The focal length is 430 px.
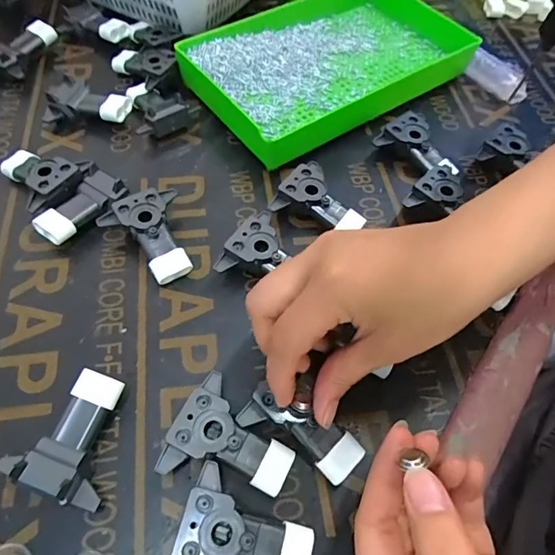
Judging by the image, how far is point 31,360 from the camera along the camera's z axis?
0.884 ft

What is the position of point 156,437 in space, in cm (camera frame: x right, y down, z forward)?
(-6.9, 9.2, 24.9)

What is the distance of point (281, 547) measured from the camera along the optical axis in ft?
0.694

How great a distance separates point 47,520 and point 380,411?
0.627ft

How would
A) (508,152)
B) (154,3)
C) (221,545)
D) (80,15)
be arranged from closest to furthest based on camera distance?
1. (221,545)
2. (508,152)
3. (154,3)
4. (80,15)

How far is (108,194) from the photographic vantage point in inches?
12.46

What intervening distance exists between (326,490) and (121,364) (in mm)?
143

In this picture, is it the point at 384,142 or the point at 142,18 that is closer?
the point at 384,142

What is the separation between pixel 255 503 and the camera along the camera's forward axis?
0.233 meters

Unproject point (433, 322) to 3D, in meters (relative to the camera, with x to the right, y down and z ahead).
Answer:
(0.069, 0.020, 0.194)

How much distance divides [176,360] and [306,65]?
0.977 feet

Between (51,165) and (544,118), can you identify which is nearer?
(51,165)

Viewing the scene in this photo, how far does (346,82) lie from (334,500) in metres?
0.346

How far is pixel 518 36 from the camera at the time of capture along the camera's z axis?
1.596 ft

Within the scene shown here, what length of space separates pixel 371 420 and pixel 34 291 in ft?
0.769

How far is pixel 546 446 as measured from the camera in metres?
0.303

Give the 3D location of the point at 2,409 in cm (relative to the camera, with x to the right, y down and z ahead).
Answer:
(-16.0, 7.7, 25.4)

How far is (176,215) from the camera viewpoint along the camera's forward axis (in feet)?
1.088

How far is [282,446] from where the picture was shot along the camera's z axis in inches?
9.44

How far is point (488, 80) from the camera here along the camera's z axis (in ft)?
1.380

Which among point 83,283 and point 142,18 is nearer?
point 83,283

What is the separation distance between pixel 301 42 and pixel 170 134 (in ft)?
0.532

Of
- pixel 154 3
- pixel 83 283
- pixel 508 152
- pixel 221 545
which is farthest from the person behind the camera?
pixel 154 3
